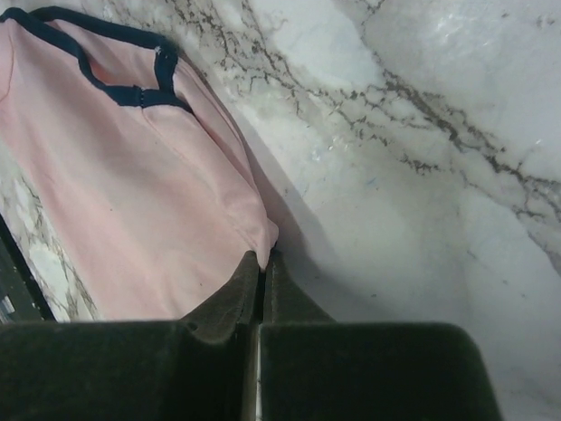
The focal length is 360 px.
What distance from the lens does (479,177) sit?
0.11 m

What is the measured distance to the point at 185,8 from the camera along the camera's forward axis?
0.15m

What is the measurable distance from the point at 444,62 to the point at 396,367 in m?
0.10

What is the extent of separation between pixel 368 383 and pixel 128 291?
208mm

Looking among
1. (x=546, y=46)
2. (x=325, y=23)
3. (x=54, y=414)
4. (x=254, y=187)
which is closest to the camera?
(x=54, y=414)

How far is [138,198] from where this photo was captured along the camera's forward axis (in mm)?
185

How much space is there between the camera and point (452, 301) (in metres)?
0.12

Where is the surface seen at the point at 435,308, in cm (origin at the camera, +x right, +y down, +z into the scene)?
(5.4, 3.4, 12.2)

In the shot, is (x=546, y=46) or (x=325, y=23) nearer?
(x=546, y=46)

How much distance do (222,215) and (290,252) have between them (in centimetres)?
3.5

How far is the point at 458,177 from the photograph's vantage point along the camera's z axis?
110 mm

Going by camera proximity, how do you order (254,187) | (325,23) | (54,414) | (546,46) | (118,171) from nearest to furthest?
(54,414), (546,46), (325,23), (254,187), (118,171)

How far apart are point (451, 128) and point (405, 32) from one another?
0.03 m

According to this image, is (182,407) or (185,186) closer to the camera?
(182,407)

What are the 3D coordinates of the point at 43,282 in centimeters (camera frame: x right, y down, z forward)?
(-18.9, 5.7, 28.1)

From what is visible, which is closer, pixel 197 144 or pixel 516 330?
pixel 516 330

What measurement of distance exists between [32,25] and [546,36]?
243 millimetres

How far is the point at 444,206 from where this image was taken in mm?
114

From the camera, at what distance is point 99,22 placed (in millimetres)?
177

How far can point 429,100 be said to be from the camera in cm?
11.0

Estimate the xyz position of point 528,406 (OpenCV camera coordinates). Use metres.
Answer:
(0.080, 0.063, 0.113)

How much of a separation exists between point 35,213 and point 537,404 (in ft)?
1.02

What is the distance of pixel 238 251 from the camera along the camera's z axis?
159mm
